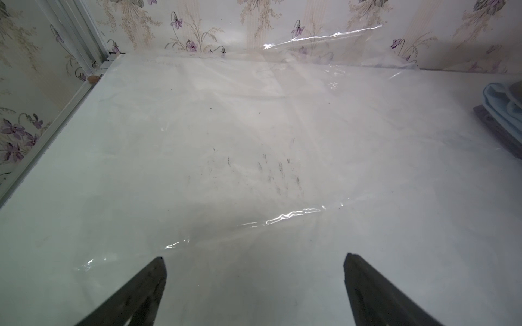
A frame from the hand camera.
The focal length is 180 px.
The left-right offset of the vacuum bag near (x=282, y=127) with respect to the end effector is 3.4 centimetres right.
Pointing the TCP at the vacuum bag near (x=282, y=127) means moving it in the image up.
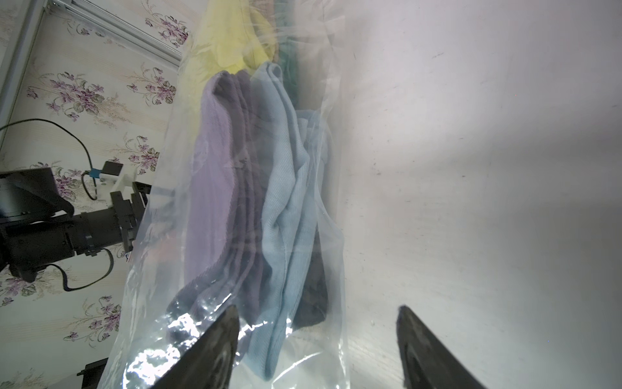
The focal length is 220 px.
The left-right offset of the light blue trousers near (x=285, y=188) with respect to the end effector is 2.5 centimetres left.
